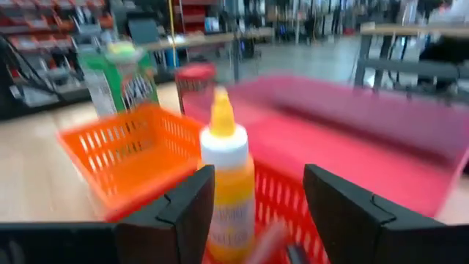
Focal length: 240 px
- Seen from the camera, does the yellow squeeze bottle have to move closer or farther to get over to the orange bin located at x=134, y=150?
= farther
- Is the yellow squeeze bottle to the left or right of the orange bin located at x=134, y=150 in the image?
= right
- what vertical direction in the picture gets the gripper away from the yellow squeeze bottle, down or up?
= down
